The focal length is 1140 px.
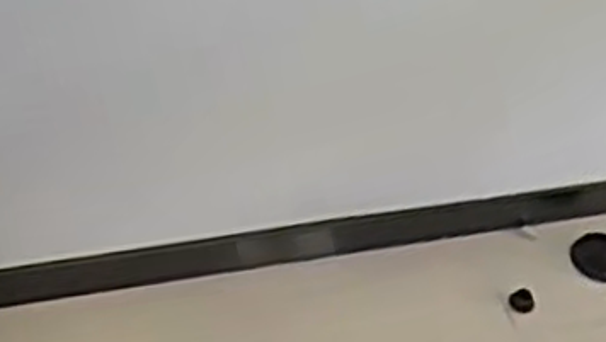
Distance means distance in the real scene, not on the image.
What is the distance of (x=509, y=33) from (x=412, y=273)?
0.938ft

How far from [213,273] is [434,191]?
0.22 metres

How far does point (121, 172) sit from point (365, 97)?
0.21 m

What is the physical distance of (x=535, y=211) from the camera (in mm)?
1145

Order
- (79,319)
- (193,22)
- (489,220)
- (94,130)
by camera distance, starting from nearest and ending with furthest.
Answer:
(193,22)
(94,130)
(79,319)
(489,220)

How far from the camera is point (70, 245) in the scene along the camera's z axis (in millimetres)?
983

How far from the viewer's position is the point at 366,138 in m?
0.98

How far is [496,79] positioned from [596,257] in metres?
0.27

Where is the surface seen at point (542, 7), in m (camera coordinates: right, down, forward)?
(0.182, -0.125, 0.892)

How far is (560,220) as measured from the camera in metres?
1.16

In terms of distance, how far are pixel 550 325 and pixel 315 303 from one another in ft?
0.74

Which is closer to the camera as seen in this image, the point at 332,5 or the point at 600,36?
the point at 332,5

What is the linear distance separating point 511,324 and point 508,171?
0.462 feet

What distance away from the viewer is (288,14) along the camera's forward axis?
819 mm

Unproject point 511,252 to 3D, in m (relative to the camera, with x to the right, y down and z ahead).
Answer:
(0.201, 0.079, 1.130)

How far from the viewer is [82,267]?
39.91 inches

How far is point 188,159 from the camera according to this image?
3.079ft

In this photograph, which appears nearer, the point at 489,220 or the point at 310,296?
the point at 310,296

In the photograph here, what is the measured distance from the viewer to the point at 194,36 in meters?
0.81

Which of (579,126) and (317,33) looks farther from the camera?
(579,126)

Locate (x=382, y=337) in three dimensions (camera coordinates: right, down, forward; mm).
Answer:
(68, 145, 1006)

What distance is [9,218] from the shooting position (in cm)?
93.8

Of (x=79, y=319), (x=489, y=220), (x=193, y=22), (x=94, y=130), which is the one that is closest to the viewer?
(x=193, y=22)
